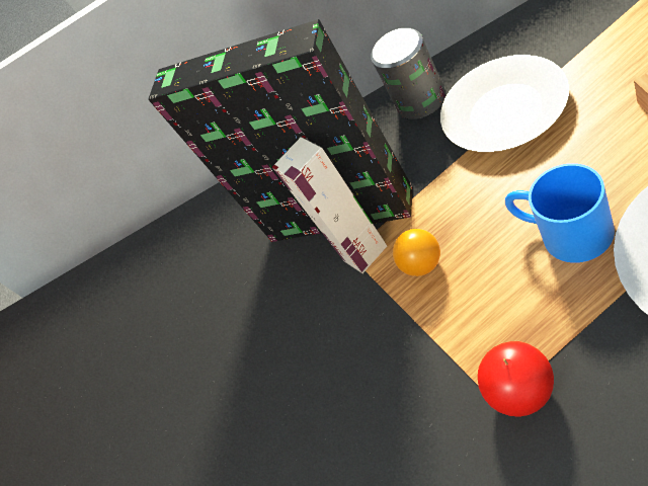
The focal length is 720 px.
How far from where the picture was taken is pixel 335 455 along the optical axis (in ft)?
2.611

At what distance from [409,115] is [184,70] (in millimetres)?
353

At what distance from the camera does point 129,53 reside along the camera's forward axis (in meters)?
1.155

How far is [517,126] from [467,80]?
11.3 cm

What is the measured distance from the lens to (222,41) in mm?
1185

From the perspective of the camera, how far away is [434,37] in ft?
4.252

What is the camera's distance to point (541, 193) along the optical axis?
0.800m

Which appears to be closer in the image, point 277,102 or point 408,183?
point 277,102

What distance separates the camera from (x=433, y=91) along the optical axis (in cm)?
100.3

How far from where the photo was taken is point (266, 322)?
94.5 centimetres

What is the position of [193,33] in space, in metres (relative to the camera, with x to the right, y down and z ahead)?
(-0.209, -0.335, 1.163)

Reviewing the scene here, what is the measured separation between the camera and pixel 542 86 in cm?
95.5

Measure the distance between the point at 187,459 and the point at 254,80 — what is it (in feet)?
1.500

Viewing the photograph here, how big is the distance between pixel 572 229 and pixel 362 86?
665 millimetres

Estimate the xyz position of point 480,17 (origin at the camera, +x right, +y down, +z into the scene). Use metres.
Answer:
(0.279, -0.403, 1.293)
